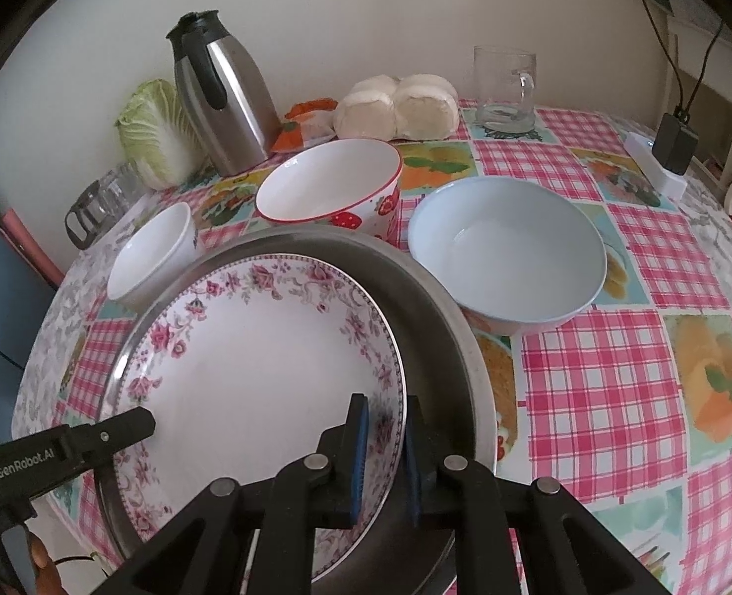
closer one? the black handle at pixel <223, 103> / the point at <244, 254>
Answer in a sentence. The point at <244, 254> is closest.
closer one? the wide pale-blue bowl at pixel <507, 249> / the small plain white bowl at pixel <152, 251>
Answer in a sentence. The wide pale-blue bowl is closest.
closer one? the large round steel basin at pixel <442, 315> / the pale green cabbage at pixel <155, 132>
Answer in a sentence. The large round steel basin is closest.
